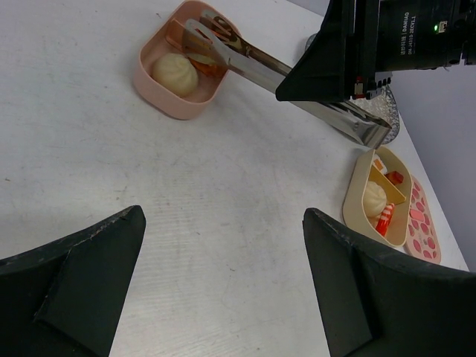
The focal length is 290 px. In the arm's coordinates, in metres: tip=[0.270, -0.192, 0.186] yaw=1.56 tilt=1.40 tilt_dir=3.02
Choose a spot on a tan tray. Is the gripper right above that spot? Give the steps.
Tan tray: pixel (356, 195)
Spot straight below the gripper: (135, 270)
Error right in the picture ≈ 0.305 m
Error up in the picture ≈ 0.136 m
Picture right, in the arm's axes = (cos(yaw), sin(yaw)) = (cos(1.56), sin(1.56)) = (0.011, 1.000)
Picture up, in the arm's axes = (-sin(yaw), cos(yaw)) = (-1.000, 0.011)
Move = error right * picture right + error up * picture up = 0.305 * (0.011, 1.000) + 0.136 * (-1.000, 0.011) = (-0.133, 0.306) m
Goal = tip + move = (0.270, -0.192) + (-0.133, 0.306) = (0.137, 0.114) m
Length of the move = sqrt((-0.133)^2 + 0.306^2) = 0.334 m
Lined up (within 0.02 m)? 0.334 >= 0.02, so no
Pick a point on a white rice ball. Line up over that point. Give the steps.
White rice ball: pixel (373, 197)
Spot straight below the gripper: (135, 270)
Error right in the picture ≈ 0.336 m
Error up in the picture ≈ 0.137 m
Picture right, in the arm's axes = (cos(yaw), sin(yaw)) = (cos(1.56), sin(1.56)) = (0.011, 1.000)
Picture up, in the arm's axes = (-sin(yaw), cos(yaw)) = (-1.000, 0.011)
Move = error right * picture right + error up * picture up = 0.336 * (0.011, 1.000) + 0.137 * (-1.000, 0.011) = (-0.133, 0.338) m
Goal = tip + move = (0.270, -0.192) + (-0.133, 0.338) = (0.137, 0.146) m
Length of the move = sqrt((-0.133)^2 + 0.338^2) = 0.363 m
Lined up before the move (within 0.02 m)? 0.363 >= 0.02, so no
